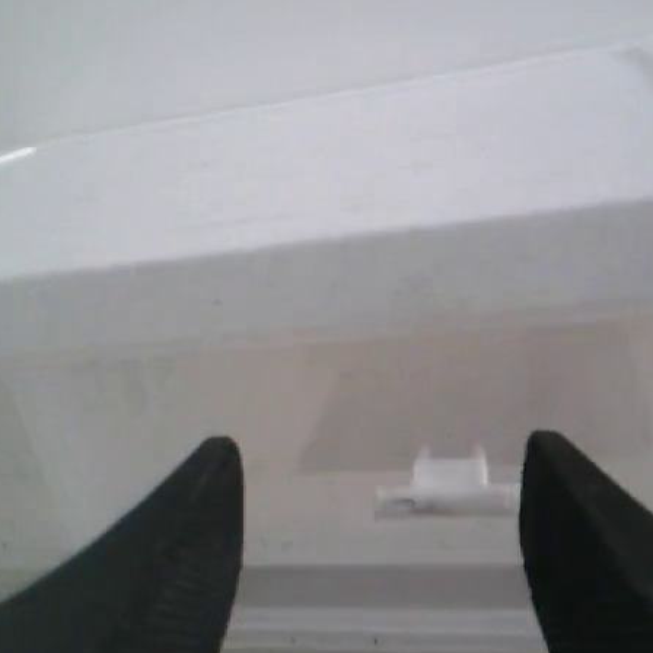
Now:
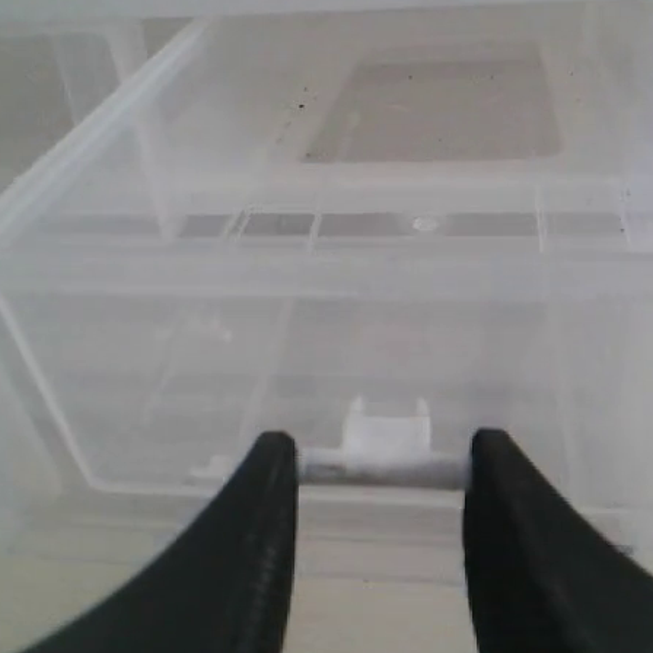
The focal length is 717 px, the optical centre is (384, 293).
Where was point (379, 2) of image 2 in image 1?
[347, 314]
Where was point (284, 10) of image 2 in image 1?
[218, 332]
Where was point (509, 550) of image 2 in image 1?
on the gripper
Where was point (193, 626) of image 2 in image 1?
on the gripper
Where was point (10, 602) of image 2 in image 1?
out of view
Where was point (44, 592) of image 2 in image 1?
out of view
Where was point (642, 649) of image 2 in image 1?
on the gripper
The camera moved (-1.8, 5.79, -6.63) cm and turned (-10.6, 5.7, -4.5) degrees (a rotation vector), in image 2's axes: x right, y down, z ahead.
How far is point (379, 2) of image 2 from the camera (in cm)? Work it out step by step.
In image 1: (347, 314)
Lens distortion: small
With the camera's turn undone = (347, 314) rotated by (10.6, -5.7, 4.5) degrees = (278, 174)
Disparity in y = 174 - 2 = 172 px
Pixels from centre = 174 - 293 = -119 px
Depth = (focal length · move down - pixels from centre · move ahead) / disparity = (717 · 5.79 - (-119) · (-6.63)) / 172 = (4151.43 - 788.97) / 172 = 3362.46 / 172 = 19.5 cm
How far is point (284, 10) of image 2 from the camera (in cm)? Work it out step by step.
In image 1: (218, 332)
Lens distortion: small
With the camera's turn undone = (218, 332) rotated by (10.6, -5.7, 4.5) degrees = (141, 181)
Disparity in y = 181 - 10 = 171 px
Pixels from centre = 181 - 293 = -112 px
Depth = (focal length · move down - pixels from centre · move ahead) / disparity = (717 · 5.79 - (-112) · (-6.63)) / 171 = (4151.43 - 742.56) / 171 = 3408.87 / 171 = 19.9 cm
